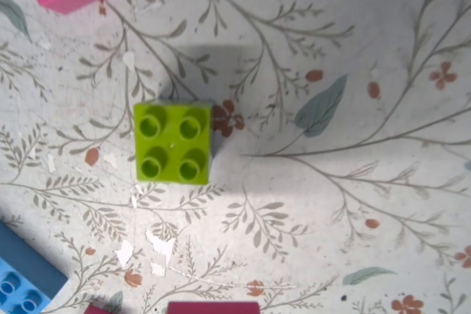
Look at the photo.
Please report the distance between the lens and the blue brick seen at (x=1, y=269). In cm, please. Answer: Roughly 16.5 cm
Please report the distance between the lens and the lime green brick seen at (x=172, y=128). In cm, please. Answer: Roughly 11.3 cm
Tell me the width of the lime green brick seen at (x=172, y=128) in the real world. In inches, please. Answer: Roughly 1.2 in
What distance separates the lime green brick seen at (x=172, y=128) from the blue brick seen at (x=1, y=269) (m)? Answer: Roughly 0.142 m
